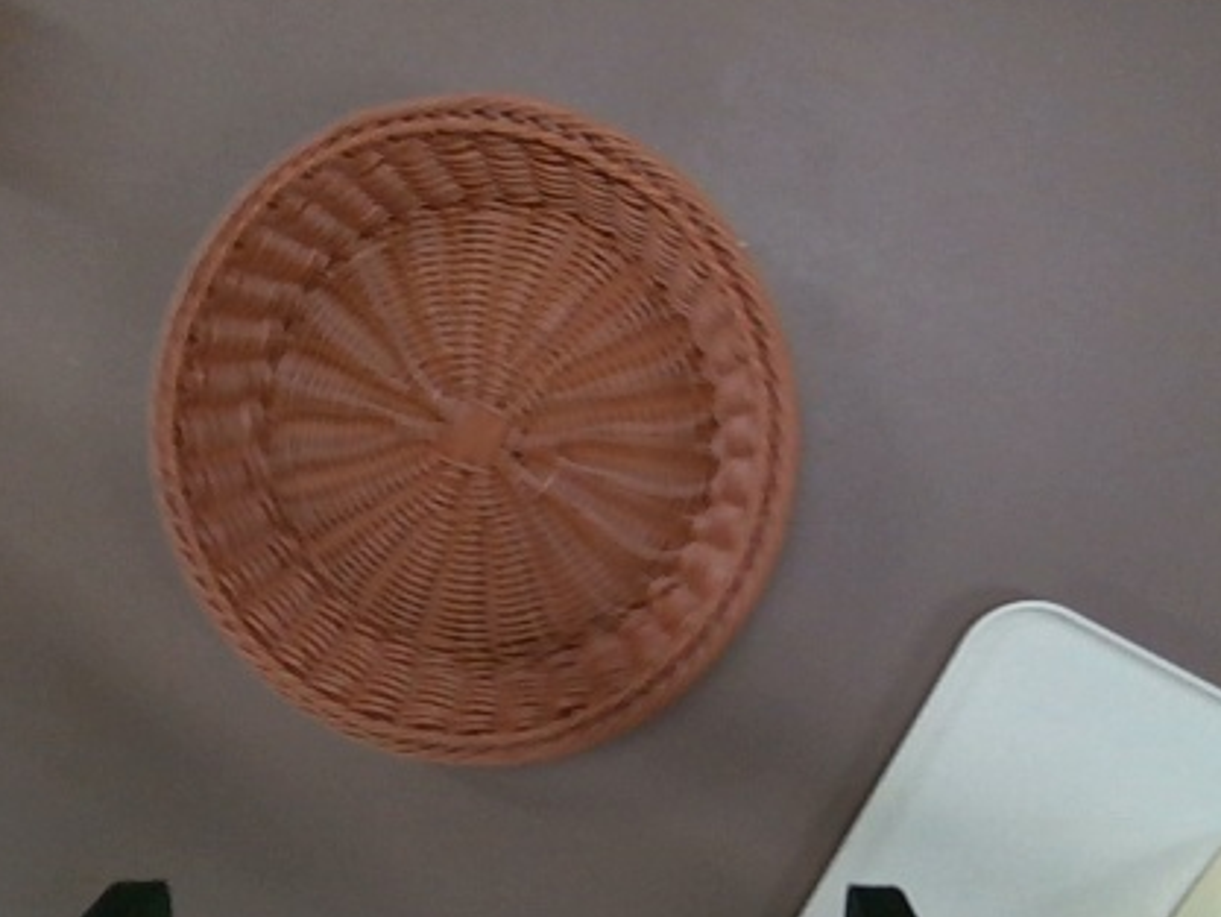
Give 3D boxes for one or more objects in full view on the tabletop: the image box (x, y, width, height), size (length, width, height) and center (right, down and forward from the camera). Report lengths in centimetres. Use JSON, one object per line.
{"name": "brown wicker basket", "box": [155, 97, 641, 668], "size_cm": [28.1, 27.9, 6.0], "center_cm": [-6.3, -1.0, 52.4]}

